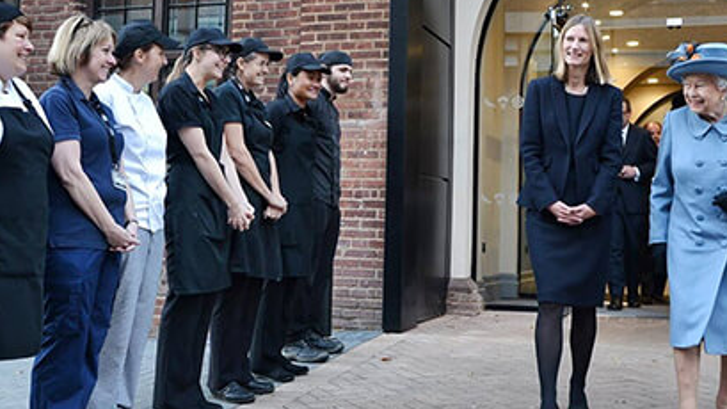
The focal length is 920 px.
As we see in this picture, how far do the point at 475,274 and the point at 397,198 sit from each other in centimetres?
217

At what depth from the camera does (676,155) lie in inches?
182

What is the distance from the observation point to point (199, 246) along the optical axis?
494cm

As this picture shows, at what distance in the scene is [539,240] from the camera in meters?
4.81

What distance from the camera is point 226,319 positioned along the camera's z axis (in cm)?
560

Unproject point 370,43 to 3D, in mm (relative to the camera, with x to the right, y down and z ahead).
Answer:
(64, -1453, 8424)

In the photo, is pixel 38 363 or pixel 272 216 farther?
pixel 272 216

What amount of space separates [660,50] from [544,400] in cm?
749

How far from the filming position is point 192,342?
5.04 meters

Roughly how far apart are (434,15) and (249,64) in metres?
3.79

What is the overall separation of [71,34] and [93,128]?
0.45 meters

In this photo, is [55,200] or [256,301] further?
[256,301]

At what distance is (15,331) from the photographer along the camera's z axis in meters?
3.62

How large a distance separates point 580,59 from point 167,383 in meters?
2.81

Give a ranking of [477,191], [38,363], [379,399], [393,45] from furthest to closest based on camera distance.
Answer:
[477,191] > [393,45] > [379,399] > [38,363]

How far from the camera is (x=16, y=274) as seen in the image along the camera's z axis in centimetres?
363

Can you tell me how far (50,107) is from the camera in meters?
4.23

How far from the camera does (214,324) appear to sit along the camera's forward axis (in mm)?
5581

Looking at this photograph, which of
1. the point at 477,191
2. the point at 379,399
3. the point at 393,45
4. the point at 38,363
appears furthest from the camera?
the point at 477,191

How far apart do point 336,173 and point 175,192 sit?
202 cm

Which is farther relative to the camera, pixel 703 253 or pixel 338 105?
pixel 338 105

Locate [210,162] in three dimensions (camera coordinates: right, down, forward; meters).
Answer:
(-0.82, -0.22, 4.98)

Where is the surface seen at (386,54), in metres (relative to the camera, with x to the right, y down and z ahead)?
(0.21, -1.35, 8.36)
